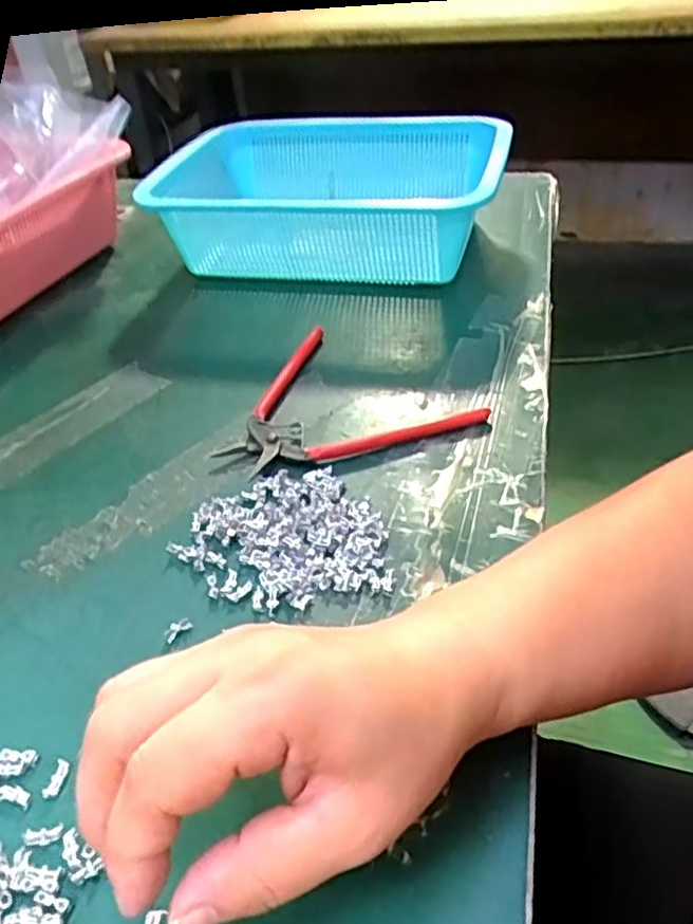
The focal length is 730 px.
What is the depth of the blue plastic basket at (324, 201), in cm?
59.2
